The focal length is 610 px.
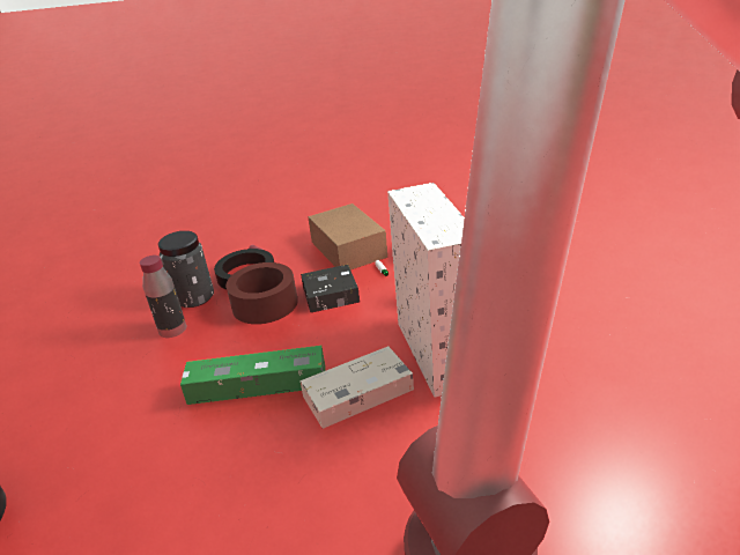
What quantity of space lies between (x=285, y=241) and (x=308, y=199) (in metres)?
0.184

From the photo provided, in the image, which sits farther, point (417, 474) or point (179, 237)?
point (179, 237)

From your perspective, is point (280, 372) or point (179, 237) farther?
point (179, 237)

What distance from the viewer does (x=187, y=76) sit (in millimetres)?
2405

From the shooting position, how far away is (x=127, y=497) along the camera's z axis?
2.263 feet

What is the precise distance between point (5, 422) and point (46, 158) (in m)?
1.127

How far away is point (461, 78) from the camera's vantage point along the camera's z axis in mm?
2034

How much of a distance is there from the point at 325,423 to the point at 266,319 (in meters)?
0.252

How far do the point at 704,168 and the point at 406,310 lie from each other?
0.835 m

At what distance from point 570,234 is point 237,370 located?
0.530 meters

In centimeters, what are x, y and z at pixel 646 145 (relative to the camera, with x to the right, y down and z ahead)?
(64.2, -30.7, 141.2)

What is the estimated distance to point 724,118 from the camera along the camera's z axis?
4.952ft

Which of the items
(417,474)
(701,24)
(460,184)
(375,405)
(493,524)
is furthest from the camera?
(460,184)

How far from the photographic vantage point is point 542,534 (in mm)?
520

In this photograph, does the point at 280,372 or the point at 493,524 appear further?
the point at 280,372

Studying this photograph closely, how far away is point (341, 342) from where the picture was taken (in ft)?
2.928

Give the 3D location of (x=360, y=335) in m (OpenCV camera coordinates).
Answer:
(-0.015, 0.087, 0.903)

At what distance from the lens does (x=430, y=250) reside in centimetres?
66.4

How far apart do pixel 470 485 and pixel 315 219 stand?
711 mm

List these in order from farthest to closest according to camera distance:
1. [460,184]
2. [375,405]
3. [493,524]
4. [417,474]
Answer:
[460,184] → [375,405] → [417,474] → [493,524]

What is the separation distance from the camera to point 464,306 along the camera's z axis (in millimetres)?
423

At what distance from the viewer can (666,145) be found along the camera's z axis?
4.598 ft

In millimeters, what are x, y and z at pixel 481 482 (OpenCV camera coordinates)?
(88, 162, 481)
